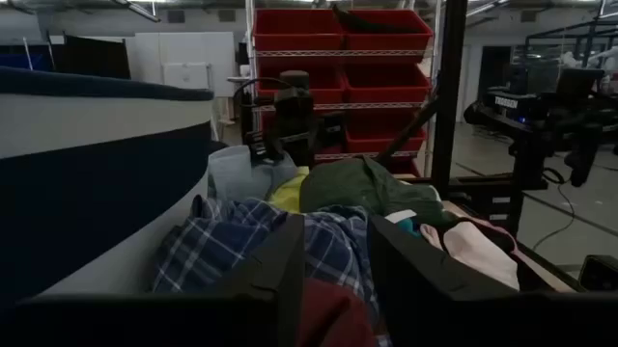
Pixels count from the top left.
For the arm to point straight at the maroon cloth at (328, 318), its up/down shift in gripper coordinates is 86 millimeters down.
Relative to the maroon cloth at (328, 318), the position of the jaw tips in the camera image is higher.
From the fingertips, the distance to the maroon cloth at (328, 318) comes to 98 millimeters.
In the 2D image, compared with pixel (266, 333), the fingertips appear higher.
